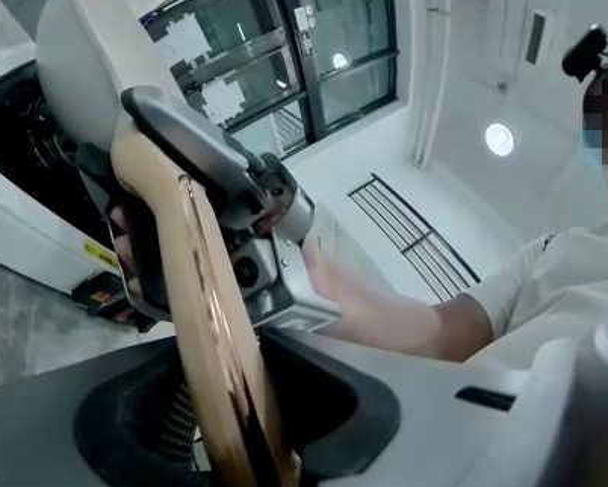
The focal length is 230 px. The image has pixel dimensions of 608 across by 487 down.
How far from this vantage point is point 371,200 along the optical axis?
14.432 ft

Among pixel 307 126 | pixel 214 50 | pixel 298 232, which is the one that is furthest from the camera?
pixel 307 126

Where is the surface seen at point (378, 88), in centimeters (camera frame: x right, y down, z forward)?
(148.6, -268.7, 368.8)

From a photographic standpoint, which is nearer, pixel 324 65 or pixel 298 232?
pixel 298 232

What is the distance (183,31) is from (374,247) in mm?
4031

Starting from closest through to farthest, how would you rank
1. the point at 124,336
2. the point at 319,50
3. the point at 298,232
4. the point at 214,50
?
the point at 298,232
the point at 124,336
the point at 214,50
the point at 319,50

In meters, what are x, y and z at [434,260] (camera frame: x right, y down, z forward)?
(2.156, 0.299, 3.770)

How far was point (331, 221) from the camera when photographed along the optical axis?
4560mm

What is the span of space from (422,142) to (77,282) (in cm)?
528.8

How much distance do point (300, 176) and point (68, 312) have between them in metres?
3.65

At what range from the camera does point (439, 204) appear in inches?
165.09

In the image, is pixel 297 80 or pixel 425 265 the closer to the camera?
pixel 297 80

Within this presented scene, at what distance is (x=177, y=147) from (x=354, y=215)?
434.5cm

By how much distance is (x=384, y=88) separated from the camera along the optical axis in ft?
12.33

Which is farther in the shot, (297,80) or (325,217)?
(325,217)

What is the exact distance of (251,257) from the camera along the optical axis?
0.444 feet

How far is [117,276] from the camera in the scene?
155 mm

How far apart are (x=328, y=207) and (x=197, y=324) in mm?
4441

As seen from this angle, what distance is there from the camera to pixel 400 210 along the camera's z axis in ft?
13.84

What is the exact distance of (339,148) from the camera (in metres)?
3.63

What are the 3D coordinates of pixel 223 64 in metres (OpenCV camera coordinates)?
(-0.799, -2.069, 2.053)

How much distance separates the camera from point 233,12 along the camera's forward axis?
1694 millimetres

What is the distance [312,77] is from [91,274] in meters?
3.44
